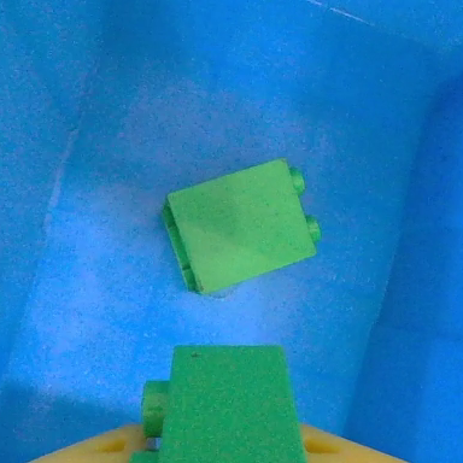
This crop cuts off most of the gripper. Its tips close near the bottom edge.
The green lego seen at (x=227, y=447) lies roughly 3.1 centimeters from the fingertips.
